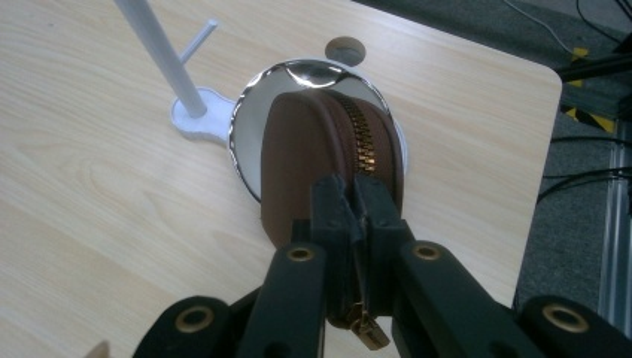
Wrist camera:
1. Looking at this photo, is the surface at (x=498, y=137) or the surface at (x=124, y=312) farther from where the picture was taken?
Between the surface at (x=124, y=312) and the surface at (x=498, y=137), the one that lies farther from the camera is the surface at (x=498, y=137).
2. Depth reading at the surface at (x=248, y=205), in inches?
By my estimate, the surface at (x=248, y=205) is 12.7 inches from the camera.
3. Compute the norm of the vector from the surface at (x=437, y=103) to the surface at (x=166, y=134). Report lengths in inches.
The real-world distance between the surface at (x=437, y=103) and the surface at (x=166, y=134) is approximately 11.9 inches.
